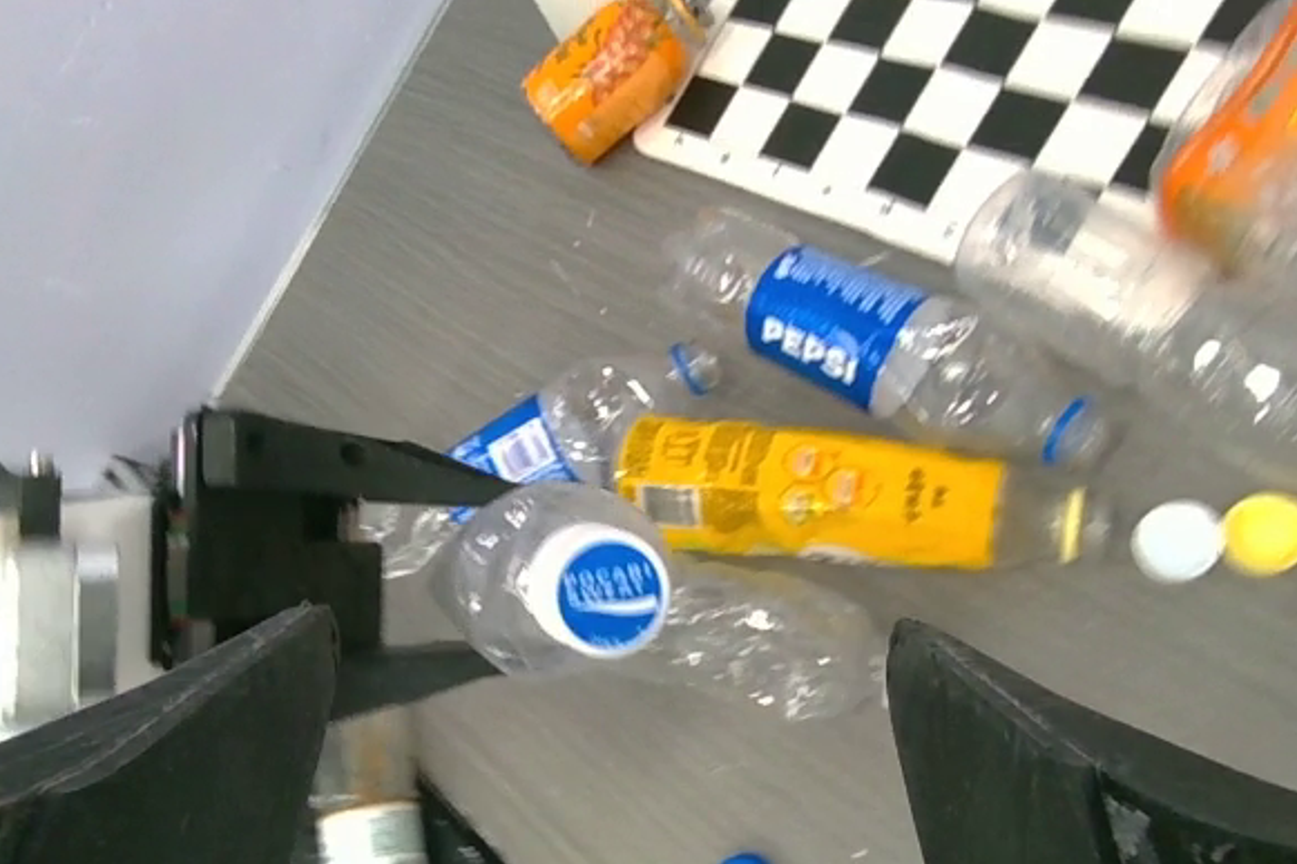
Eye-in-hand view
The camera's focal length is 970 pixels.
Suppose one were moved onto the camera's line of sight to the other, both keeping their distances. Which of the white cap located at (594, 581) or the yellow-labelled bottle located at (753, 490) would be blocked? the yellow-labelled bottle
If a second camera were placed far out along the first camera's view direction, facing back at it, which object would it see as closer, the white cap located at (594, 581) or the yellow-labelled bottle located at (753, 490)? the yellow-labelled bottle
